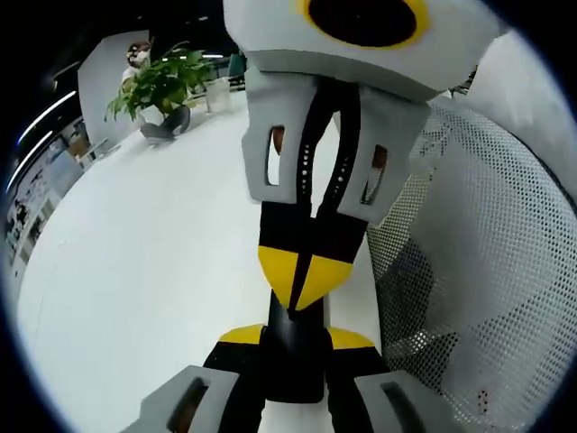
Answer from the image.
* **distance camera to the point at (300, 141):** 8.0 centimetres
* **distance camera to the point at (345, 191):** 8.9 centimetres
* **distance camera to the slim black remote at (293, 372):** 9.4 centimetres
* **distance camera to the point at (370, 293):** 15.1 centimetres
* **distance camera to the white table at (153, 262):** 16.4 centimetres
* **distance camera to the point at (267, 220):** 9.9 centimetres
